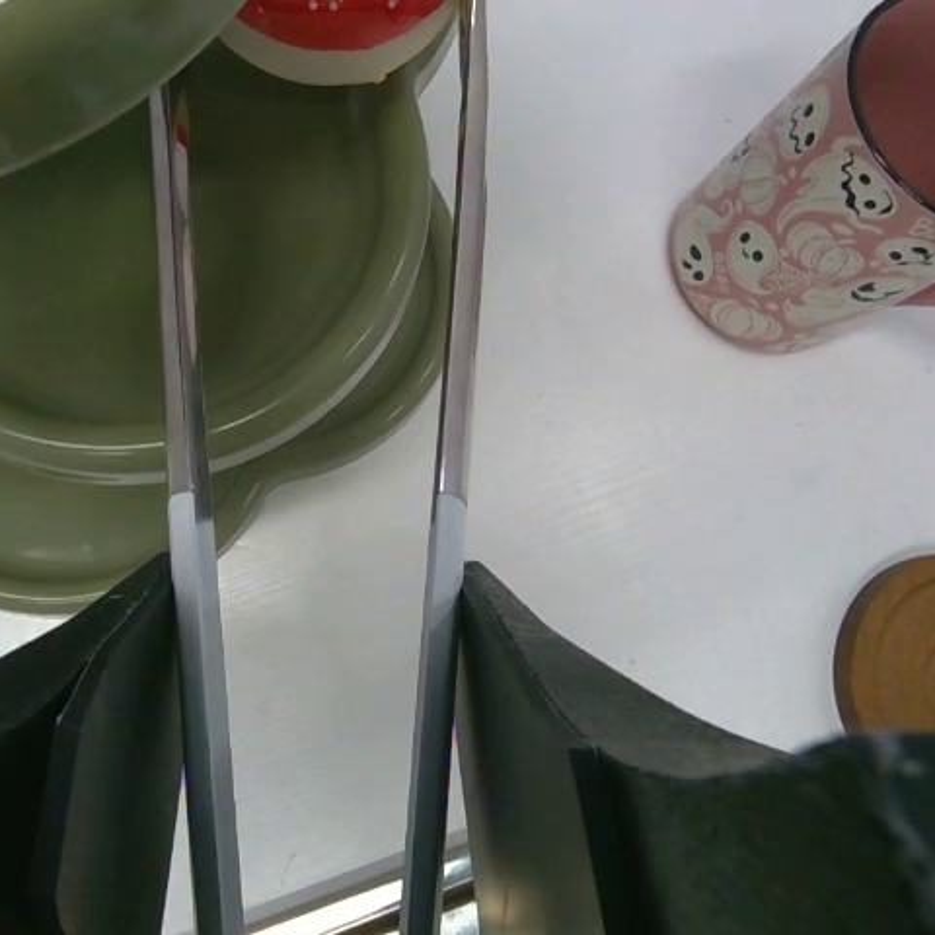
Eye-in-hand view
Euclidean distance, fingertips → the red donut seen at 316,39?
Answer:
10.4 centimetres
